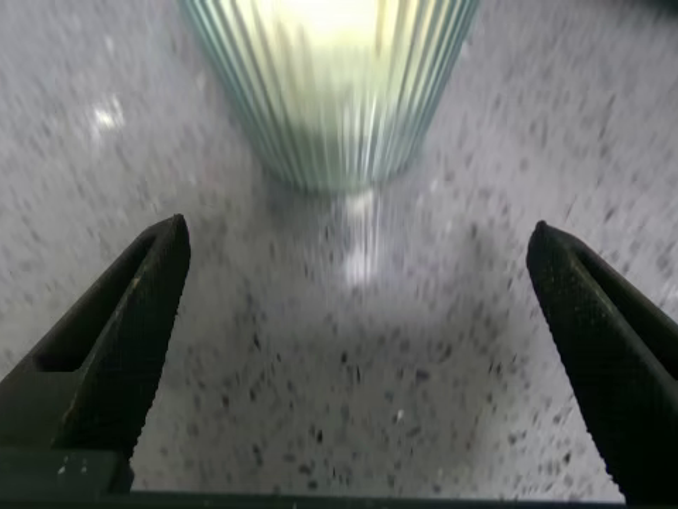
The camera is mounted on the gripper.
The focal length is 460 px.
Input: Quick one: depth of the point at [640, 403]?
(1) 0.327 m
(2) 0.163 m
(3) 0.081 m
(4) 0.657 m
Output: 3
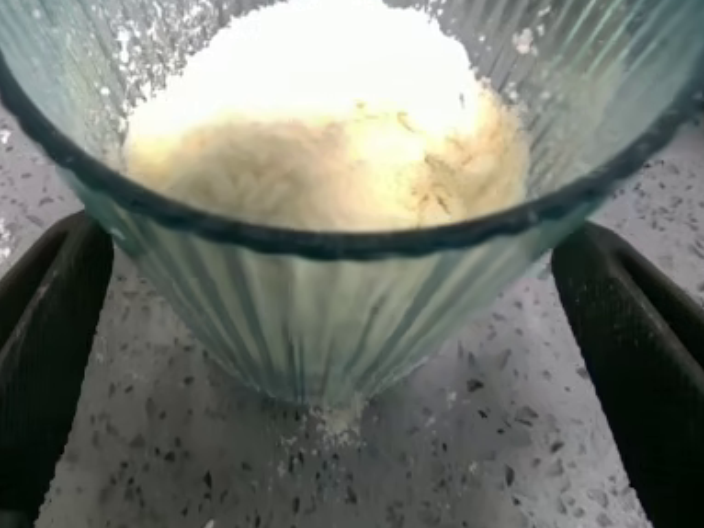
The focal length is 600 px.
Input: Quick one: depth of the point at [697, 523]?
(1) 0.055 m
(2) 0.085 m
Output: 2
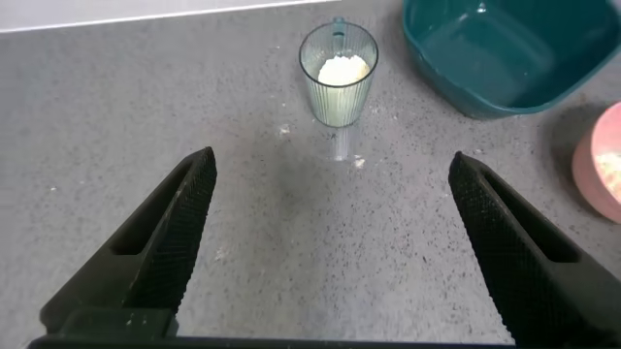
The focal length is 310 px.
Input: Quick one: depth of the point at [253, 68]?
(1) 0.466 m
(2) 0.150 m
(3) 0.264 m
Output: 1
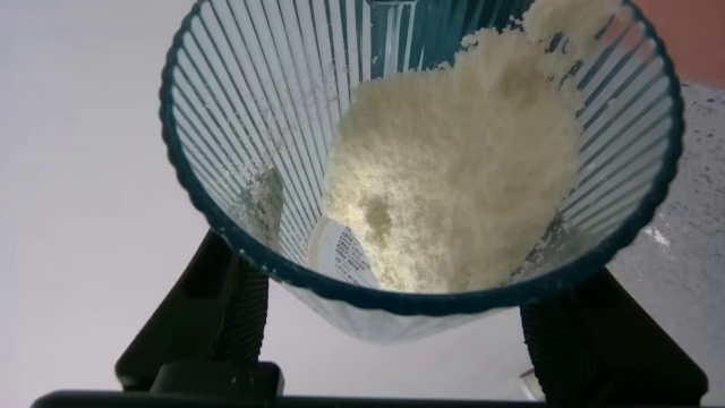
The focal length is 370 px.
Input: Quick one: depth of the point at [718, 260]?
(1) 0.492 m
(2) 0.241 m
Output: 2
